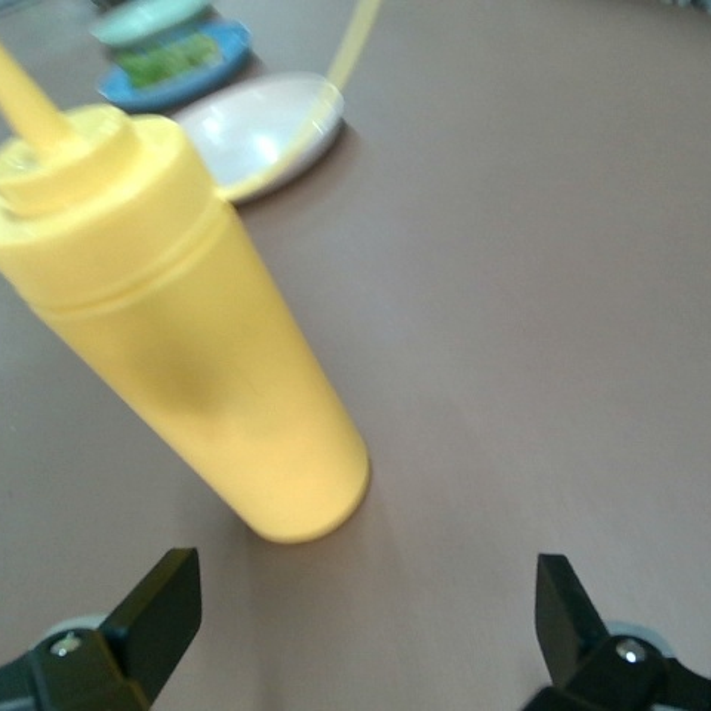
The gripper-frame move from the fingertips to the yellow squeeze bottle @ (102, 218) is 61 mm left, 95 mm up and 19 mm back.
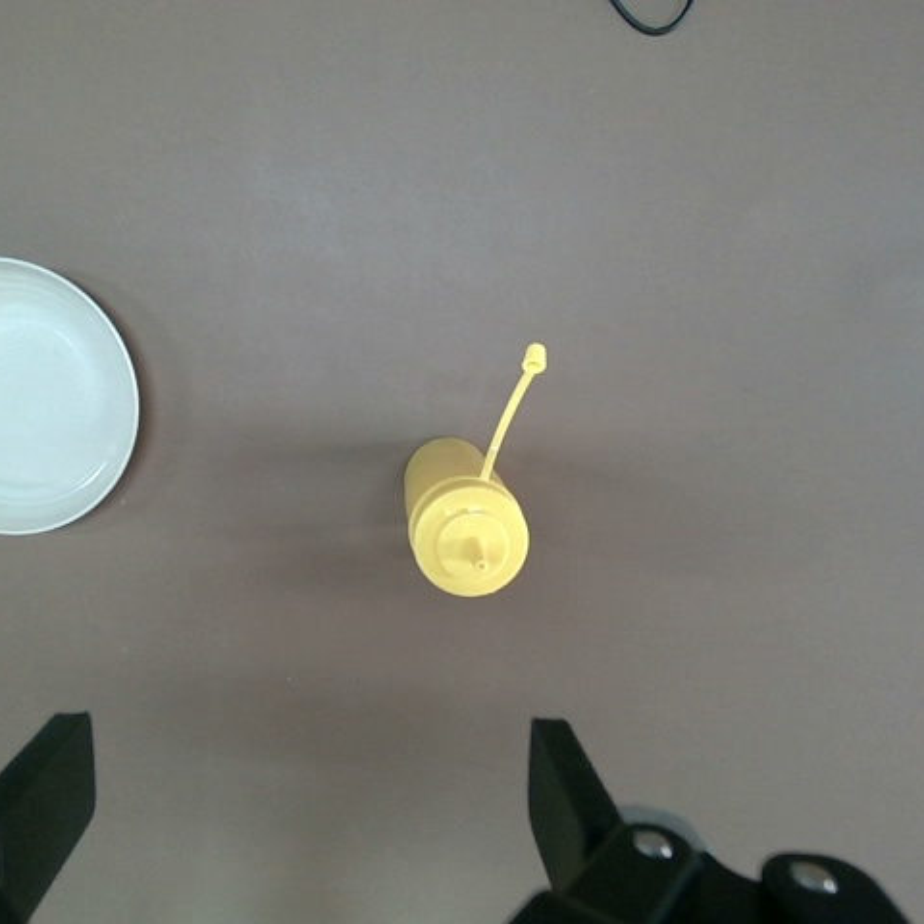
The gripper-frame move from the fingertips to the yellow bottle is 65 mm right, 5 mm up and 227 mm forward.
